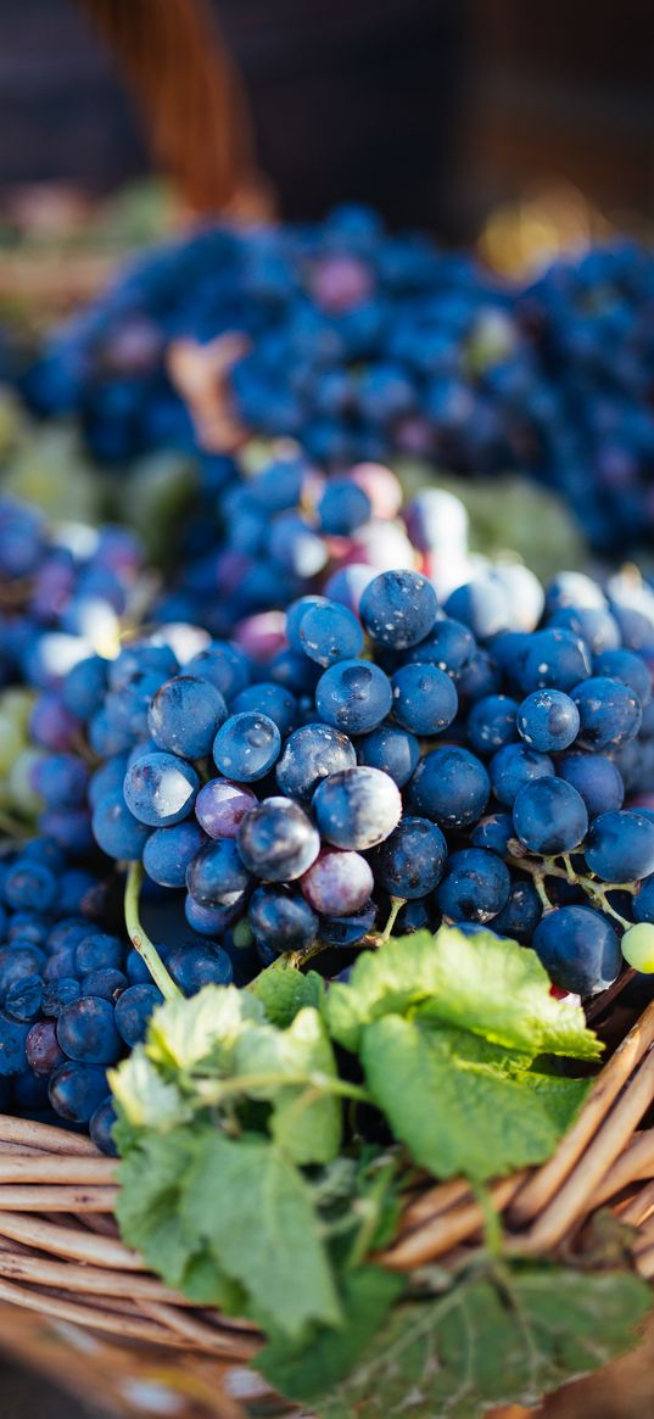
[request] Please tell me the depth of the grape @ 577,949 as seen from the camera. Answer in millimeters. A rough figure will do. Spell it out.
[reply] Two hundred twenty millimetres.
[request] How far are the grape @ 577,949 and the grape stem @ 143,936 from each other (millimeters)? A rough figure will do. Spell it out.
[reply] Seventy-three millimetres.
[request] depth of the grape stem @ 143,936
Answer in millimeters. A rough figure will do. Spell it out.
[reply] Two hundred thirty-three millimetres.
